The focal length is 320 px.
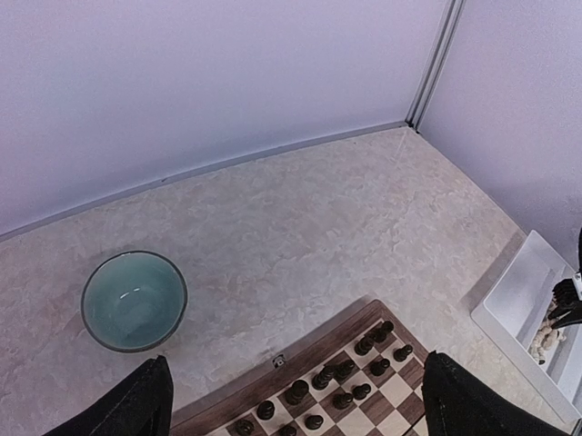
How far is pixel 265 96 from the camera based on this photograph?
1.760ft

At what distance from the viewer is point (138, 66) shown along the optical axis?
37.9cm

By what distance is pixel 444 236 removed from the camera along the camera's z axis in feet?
1.670

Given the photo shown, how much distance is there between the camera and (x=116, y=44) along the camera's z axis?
337 mm

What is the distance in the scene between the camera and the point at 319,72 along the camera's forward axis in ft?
1.818

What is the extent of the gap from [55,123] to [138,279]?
0.860ft

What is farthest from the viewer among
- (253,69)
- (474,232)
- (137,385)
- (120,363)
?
(474,232)

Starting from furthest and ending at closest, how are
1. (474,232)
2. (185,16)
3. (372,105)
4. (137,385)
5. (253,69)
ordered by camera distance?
(372,105) > (474,232) > (253,69) > (185,16) > (137,385)

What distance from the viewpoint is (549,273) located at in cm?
47.8

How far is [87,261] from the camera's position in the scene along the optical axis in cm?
38.4

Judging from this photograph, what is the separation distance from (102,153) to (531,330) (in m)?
0.734

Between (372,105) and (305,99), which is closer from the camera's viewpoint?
(305,99)

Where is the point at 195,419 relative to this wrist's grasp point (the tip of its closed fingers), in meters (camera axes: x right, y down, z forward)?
(-0.095, 0.146, 0.169)

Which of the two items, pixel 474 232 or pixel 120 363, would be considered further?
pixel 474 232

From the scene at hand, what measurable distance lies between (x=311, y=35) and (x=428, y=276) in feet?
1.428

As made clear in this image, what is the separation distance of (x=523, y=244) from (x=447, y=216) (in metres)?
0.156

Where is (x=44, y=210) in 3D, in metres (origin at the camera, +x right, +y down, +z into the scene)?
(-0.421, -0.014, 0.433)

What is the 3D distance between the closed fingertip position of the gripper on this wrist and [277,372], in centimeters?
24.0

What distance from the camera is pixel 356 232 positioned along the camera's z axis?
0.488m

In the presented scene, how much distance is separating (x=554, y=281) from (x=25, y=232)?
93.9 centimetres

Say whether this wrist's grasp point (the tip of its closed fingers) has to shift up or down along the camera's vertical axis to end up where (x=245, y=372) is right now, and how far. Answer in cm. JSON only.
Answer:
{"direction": "down", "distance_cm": 11.8}

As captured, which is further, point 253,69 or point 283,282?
point 253,69

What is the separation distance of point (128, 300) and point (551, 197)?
2.601 ft

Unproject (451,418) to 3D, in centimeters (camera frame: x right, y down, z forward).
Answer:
(4.6, 5.7, 7.2)

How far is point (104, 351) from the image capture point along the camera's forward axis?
30.9cm

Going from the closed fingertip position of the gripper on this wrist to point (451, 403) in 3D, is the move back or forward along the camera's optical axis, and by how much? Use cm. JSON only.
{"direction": "back", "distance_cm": 2.2}

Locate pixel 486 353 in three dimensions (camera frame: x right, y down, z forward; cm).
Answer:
(27.2, 19.0, 36.6)
